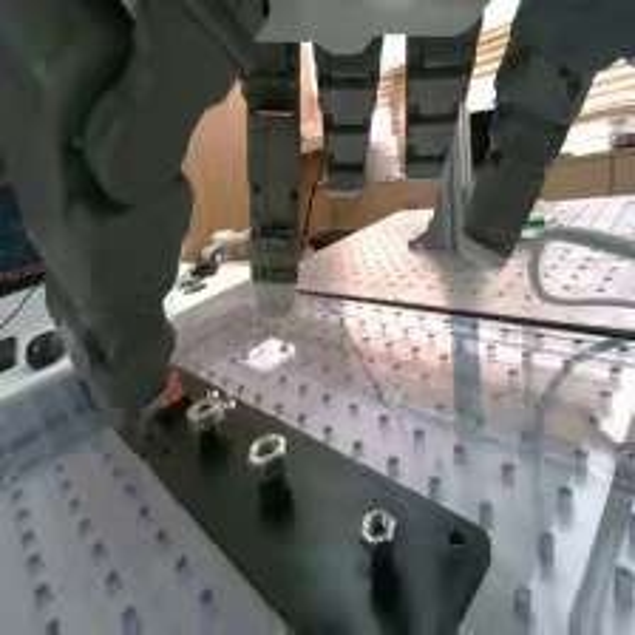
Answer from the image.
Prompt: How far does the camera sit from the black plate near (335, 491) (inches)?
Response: 7.4 in

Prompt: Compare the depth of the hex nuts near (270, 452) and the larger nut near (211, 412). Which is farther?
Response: the larger nut

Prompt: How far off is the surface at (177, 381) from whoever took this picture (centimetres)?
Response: 28.6 cm

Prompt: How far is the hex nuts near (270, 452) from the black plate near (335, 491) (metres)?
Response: 0.036 m

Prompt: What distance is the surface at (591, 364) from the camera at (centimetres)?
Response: 24.0 cm

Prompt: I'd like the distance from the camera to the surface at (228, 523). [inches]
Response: 7.2 in

